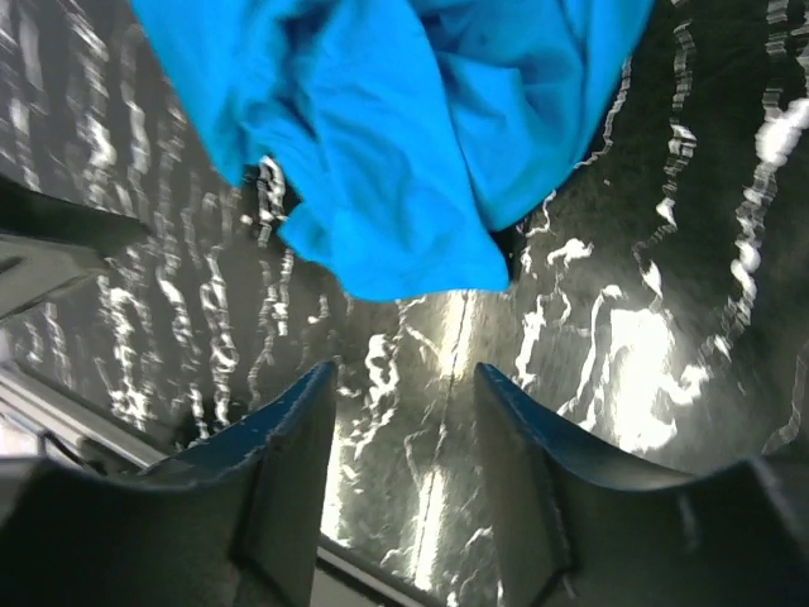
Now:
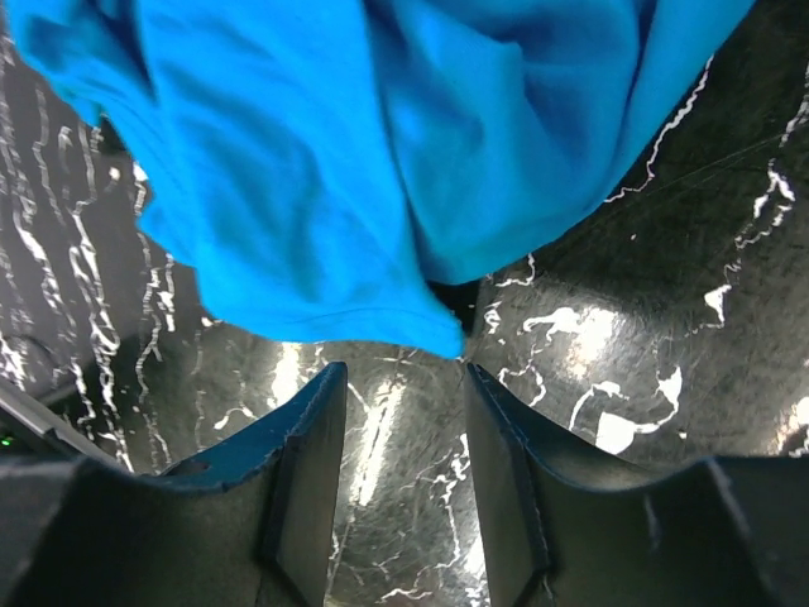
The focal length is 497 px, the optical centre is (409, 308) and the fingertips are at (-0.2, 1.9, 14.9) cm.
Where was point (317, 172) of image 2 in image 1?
[408, 165]
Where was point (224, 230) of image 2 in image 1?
[356, 202]
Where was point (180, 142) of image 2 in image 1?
[331, 153]
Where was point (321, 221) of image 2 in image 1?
[412, 195]
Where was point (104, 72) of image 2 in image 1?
[283, 126]
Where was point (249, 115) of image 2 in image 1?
[370, 135]
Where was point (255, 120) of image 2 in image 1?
[374, 137]
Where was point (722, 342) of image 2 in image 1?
[676, 238]
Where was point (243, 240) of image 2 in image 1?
[367, 208]
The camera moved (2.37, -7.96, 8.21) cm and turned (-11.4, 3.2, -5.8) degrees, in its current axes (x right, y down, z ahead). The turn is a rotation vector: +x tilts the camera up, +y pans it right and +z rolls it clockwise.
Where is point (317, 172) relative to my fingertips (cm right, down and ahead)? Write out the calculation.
Same point in image 1: (408, 165)
Lens distortion: small
Corrected for the turn = (408, 165) rotated by (11.4, -3.2, 5.8) degrees = (400, 49)
Parallax in y = 49 - 172 = -123 px
Pixels from centre = 49 - 308 = -259 px
Depth = (focal length × move down - pixels from centre × move ahead) / parallax = (497 × (-7.96) - (-259) × 8.21) / (-123) = (-3956.12 - (-2126.39)) / (-123) = -1829.73 / (-123) = 14.9 cm
Right of the camera = (x - centre x) × depth / focal length = (317 - 409) × 14.9 / 497 = -2.8 cm
Down from the camera = (y - centre y) × depth / focal length = (172 - 308) × 14.9 / 497 = -4.1 cm
From the fingertips = (right, down, depth) - fingertips = (-2.8, -4.1, 14.9) - (-0.2, 1.9, 14.9) = (-2.6, -6.0, 0.0) cm
Would closing now pinch that exact spot? no
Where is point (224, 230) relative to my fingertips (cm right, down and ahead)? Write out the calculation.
Same point in image 1: (356, 202)
Lens distortion: small
Corrected for the turn = (356, 202) rotated by (11.4, -3.2, 5.8) degrees = (340, 85)
Parallax in y = 85 - 230 = -145 px
Pixels from centre = 85 - 308 = -223 px
Depth = (focal length × move down - pixels from centre × move ahead) / parallax = (497 × (-7.96) - (-223) × 8.21) / (-145) = (-3956.12 - (-1830.83)) / (-145) = -2125.29 / (-145) = 14.7 cm
Right of the camera = (x - centre x) × depth / focal length = (224 - 409) × 14.7 / 497 = -5.5 cm
Down from the camera = (y - centre y) × depth / focal length = (230 - 308) × 14.7 / 497 = -2.3 cm
From the fingertips = (right, down, depth) - fingertips = (-5.5, -2.3, 14.7) - (-0.2, 1.9, 14.9) = (-5.3, -4.2, -0.2) cm
Would closing now pinch that exact spot? no
